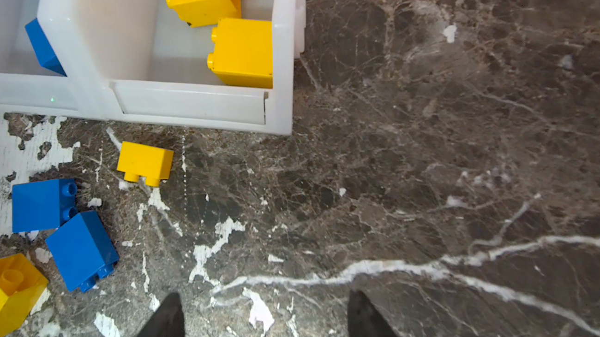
Operator: Moving the small yellow lego @ (3, 288) horizontally to reach the smaller yellow brick @ (141, 160): right or left?
Robot: right
Operator: To place the small yellow lego @ (3, 288) at the smaller yellow brick @ (141, 160), would a person move it down or up in the picture?
Robot: up
